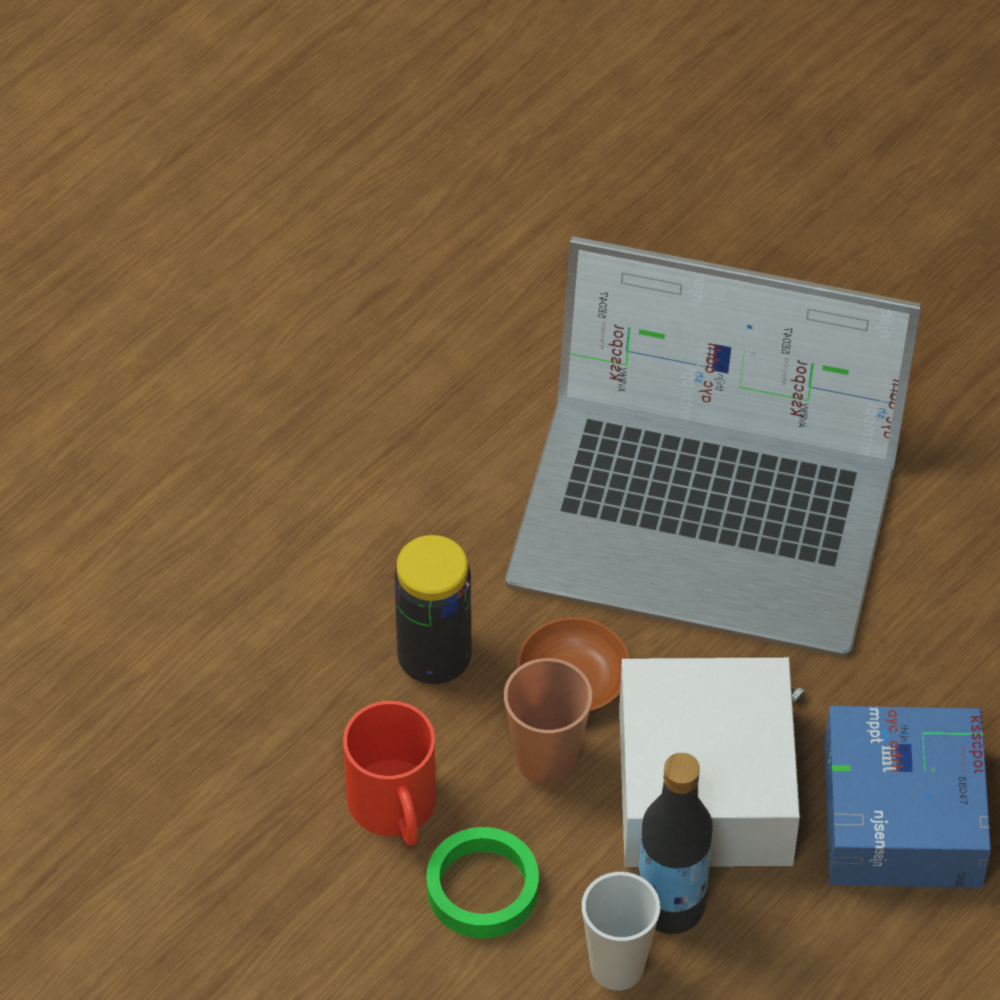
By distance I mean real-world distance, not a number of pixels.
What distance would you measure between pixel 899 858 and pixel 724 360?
0.527 m

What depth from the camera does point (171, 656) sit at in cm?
338.6

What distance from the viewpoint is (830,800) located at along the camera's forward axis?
3.252 m

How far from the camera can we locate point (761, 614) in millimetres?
3399

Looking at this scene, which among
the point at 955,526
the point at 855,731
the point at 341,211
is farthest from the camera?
the point at 341,211

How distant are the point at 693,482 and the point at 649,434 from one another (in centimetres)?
6.9

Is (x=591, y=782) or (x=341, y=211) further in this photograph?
(x=341, y=211)

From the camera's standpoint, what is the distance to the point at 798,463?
349.8cm

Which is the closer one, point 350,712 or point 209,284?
point 350,712

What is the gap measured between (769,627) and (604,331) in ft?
1.061

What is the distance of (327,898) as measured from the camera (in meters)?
3.240

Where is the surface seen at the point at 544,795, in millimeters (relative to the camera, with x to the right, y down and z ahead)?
(40, 265, 3301)

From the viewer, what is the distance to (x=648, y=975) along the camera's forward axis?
3.196 m

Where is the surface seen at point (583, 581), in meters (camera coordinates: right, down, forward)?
(0.078, 0.076, 3.420)

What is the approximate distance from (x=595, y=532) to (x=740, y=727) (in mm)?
297

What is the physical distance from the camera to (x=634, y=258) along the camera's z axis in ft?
11.148

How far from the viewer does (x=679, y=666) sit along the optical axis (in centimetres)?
327.8
